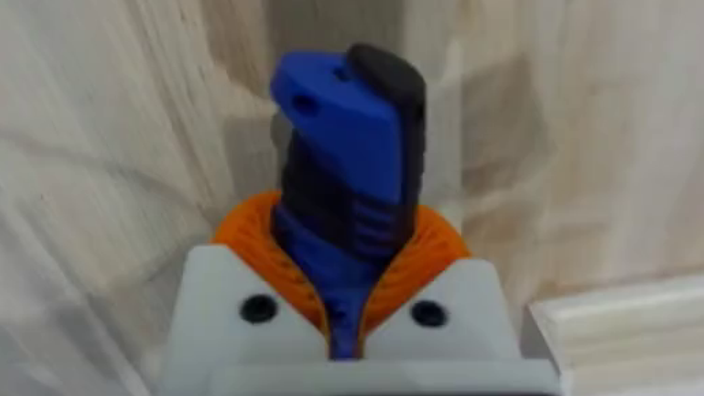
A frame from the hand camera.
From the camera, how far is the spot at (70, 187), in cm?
About 24.3 centimeters
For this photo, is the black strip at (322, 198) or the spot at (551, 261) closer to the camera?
The black strip at (322, 198)
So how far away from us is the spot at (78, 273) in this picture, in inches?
About 10.9 inches
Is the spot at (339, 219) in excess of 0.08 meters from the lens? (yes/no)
Yes
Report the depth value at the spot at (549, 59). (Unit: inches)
About 9.2 inches
